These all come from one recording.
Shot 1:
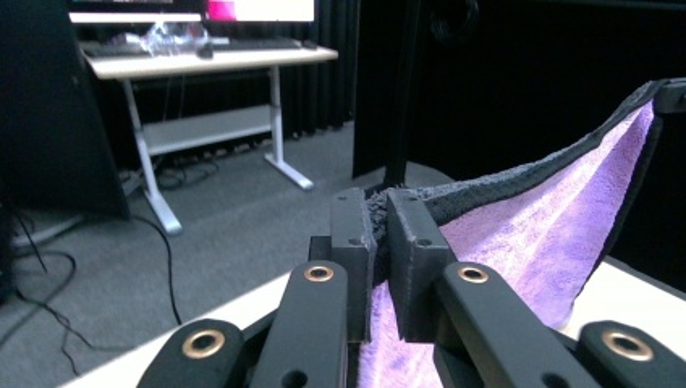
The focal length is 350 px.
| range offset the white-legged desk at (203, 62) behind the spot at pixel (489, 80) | 1.4ft |
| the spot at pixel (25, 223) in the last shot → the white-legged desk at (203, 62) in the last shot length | 3.7ft |
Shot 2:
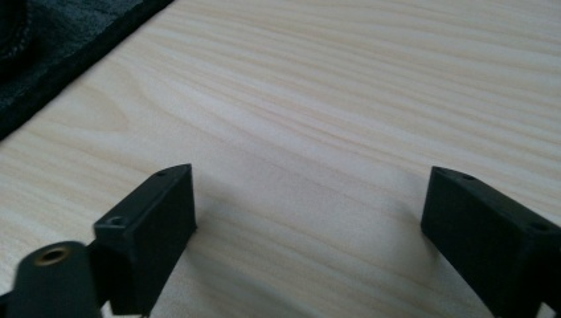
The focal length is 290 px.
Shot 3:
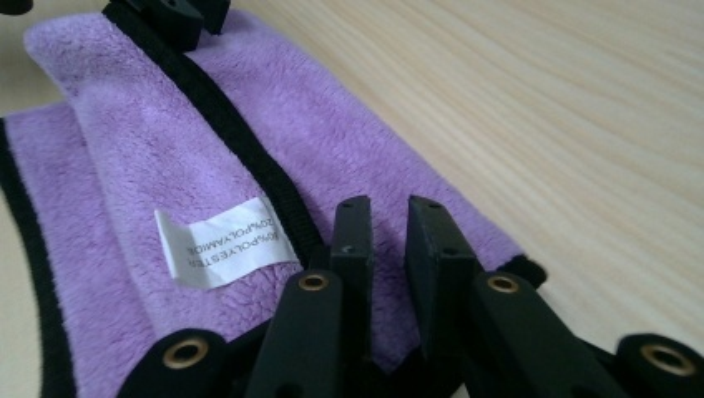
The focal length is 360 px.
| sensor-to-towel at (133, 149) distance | 0.5ft |
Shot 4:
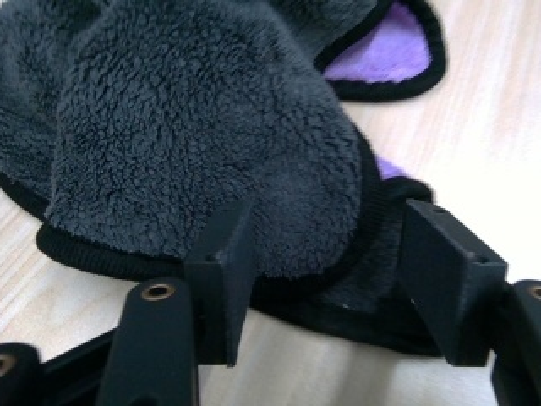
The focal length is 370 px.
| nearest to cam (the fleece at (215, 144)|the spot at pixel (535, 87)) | the fleece at (215, 144) |
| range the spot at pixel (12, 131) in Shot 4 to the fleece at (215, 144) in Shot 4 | 0.3ft |
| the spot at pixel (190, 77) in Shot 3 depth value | 0.5ft |
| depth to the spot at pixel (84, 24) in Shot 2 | 0.5ft |
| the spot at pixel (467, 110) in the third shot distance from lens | 0.6ft |
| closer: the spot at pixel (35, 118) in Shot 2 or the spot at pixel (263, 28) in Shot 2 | the spot at pixel (35, 118) in Shot 2 |
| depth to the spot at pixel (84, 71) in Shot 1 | 4.1ft |
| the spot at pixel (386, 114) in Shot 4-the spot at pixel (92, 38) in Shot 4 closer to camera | the spot at pixel (92, 38) in Shot 4 |
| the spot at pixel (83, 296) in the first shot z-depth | 4.4ft |
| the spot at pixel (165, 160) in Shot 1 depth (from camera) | 7.2ft |
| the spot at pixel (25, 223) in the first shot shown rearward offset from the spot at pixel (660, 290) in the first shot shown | 3.7ft |
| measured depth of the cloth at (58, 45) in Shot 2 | 0.5ft |
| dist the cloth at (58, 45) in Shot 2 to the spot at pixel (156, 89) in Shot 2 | 0.2ft |
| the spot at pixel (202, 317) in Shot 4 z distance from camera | 0.2ft |
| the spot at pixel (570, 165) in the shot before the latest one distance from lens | 0.5ft |
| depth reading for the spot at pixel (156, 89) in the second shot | 0.4ft |
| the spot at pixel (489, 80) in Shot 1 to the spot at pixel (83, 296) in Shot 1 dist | 5.6ft |
